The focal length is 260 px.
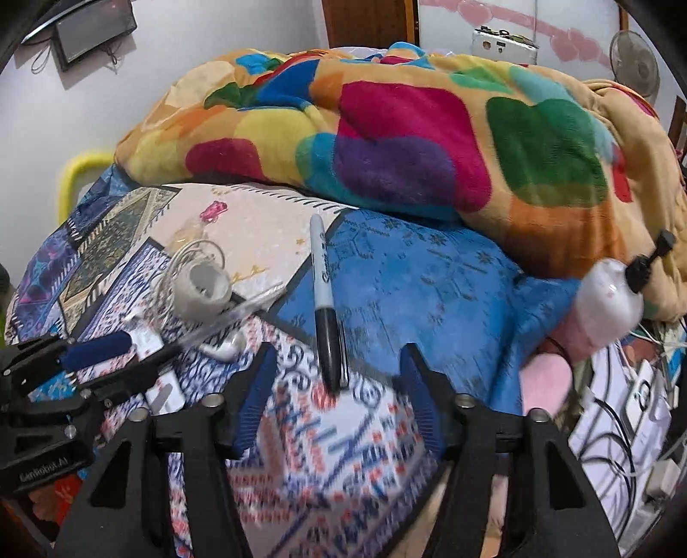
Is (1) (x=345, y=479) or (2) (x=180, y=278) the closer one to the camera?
(1) (x=345, y=479)

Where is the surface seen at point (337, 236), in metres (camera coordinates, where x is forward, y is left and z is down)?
(0.196, -0.002, -0.035)

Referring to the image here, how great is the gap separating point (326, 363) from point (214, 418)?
79mm

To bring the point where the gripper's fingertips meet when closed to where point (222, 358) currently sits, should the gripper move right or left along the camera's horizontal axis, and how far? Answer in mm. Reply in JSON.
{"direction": "left", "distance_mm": 72}

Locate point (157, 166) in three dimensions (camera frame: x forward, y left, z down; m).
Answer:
(0.340, 0.298, -0.198)

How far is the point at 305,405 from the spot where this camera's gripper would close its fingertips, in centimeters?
3.6

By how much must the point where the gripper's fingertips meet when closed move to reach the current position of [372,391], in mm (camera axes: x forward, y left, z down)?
(5, -19, 22)

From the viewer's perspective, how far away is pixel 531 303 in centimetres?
17.1

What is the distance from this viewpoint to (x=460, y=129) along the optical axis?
0.199m

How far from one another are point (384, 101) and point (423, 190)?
10.7cm

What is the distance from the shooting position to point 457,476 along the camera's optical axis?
0.046 m

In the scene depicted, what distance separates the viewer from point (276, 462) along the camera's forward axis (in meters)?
0.118

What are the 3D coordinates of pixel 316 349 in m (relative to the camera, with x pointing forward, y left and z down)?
(0.152, 0.011, 0.038)

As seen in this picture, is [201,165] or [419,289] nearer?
[419,289]

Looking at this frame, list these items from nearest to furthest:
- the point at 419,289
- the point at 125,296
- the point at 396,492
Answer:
the point at 396,492 → the point at 419,289 → the point at 125,296

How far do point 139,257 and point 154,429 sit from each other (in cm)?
23.7

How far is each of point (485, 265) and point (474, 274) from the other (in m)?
0.013

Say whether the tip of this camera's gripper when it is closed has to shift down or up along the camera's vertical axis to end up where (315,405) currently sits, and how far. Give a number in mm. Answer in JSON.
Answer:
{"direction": "down", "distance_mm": 30}

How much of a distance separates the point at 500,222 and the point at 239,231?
22.5cm

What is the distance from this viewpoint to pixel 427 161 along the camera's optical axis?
0.199m

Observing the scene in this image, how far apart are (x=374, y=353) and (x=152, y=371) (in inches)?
5.26

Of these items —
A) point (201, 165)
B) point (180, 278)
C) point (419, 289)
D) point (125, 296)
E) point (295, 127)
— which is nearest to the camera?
point (180, 278)

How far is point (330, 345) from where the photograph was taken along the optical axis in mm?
144

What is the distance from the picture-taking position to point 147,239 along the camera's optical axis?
0.241 meters

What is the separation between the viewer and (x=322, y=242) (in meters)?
0.189

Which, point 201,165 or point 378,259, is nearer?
point 378,259

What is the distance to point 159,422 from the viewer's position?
6.4cm
